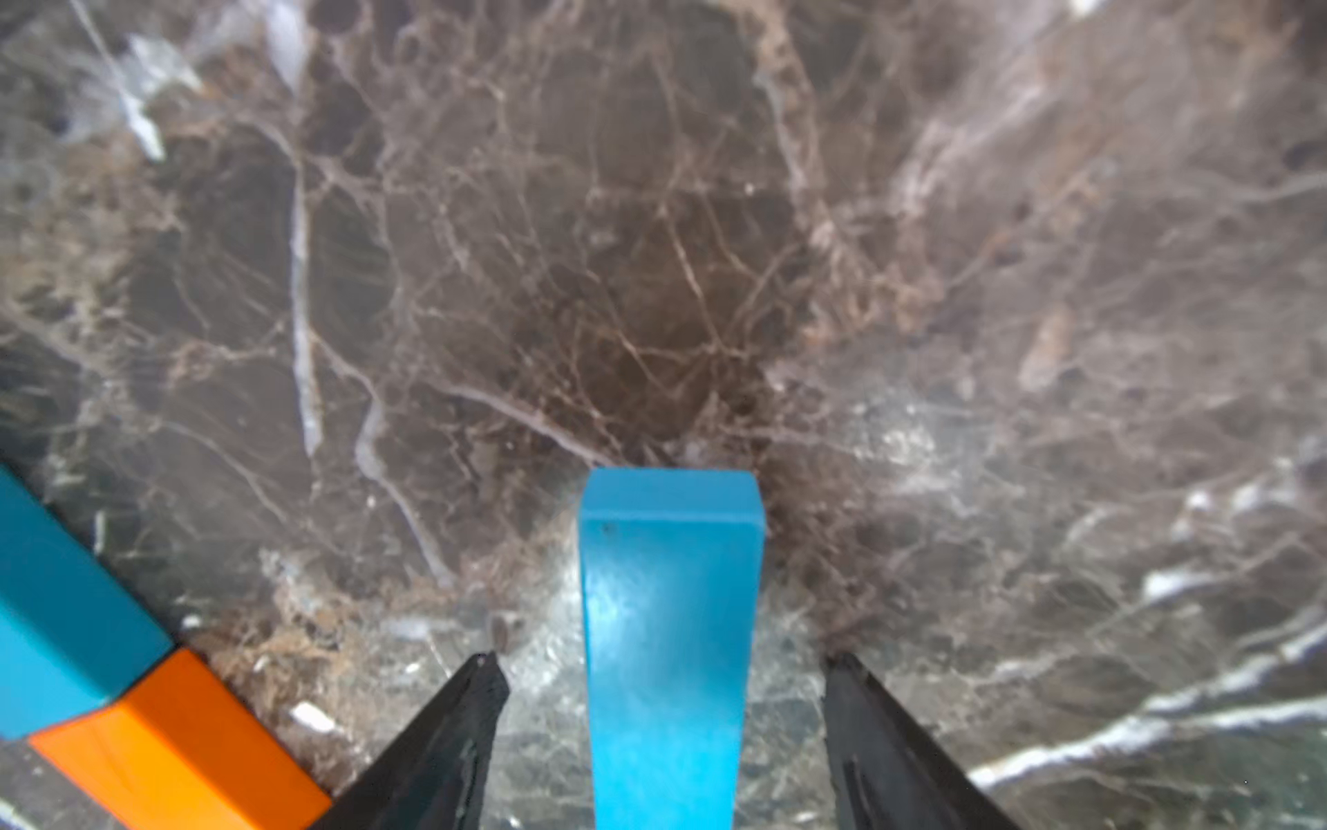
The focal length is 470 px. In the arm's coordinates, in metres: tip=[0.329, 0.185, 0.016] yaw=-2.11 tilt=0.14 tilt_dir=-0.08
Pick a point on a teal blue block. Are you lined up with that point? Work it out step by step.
Teal blue block: pixel (670, 526)
Spot straight below the gripper: (661, 681)
Gap right in the picture: about 0.001 m
Gap up in the picture: about 0.043 m
Picture right, in the arm's axes = (cos(yaw), sin(yaw)) = (cos(-2.11), sin(-2.11)) = (-0.513, -0.858)
Picture up, in the arm's axes = (-sin(yaw), cos(yaw)) = (0.858, -0.513)
Move = gap right * picture right + gap up * picture up = 0.001 * (-0.513, -0.858) + 0.043 * (0.858, -0.513) = (0.036, -0.023) m
Goal = tip + move = (0.329, 0.185) + (0.036, -0.023) = (0.365, 0.162) m
Distance to move = sqrt(0.036^2 + (-0.023)^2) = 0.043 m
Lined up (within 0.02 m)? 0.043 >= 0.02, so no
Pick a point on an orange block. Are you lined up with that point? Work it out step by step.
Orange block: pixel (173, 756)
Spot straight below the gripper: (661, 681)
Gap right in the picture: about -0.101 m
Gap up in the picture: about -0.015 m
Picture right, in the arm's axes = (cos(yaw), sin(yaw)) = (cos(-2.11), sin(-2.11)) = (-0.513, -0.858)
Picture up, in the arm's axes = (-sin(yaw), cos(yaw)) = (0.858, -0.513)
Move = gap right * picture right + gap up * picture up = -0.101 * (-0.513, -0.858) + (-0.015) * (0.858, -0.513) = (0.039, 0.094) m
Goal = tip + move = (0.329, 0.185) + (0.039, 0.094) = (0.368, 0.279) m
Distance to move = sqrt(0.039^2 + 0.094^2) = 0.102 m
Lined up (within 0.02 m)? 0.102 >= 0.02, so no
